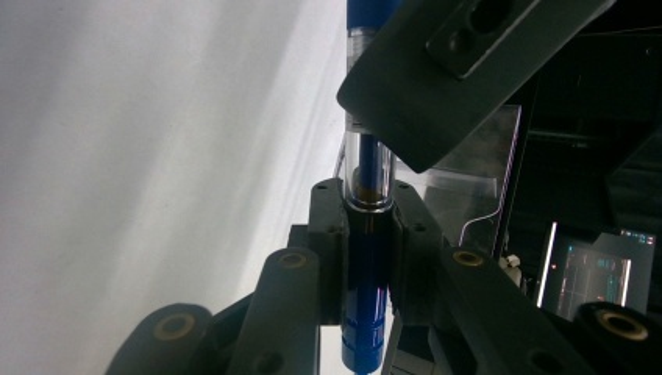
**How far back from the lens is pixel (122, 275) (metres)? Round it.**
Approx. 0.11 metres.

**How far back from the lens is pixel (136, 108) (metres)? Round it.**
Approx. 0.11 metres.

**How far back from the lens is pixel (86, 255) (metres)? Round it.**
Approx. 0.10 metres.

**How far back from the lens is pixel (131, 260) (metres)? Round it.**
Approx. 0.11 metres.

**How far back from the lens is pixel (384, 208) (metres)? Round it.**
Approx. 0.08 metres.

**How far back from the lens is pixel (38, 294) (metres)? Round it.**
Approx. 0.09 metres.

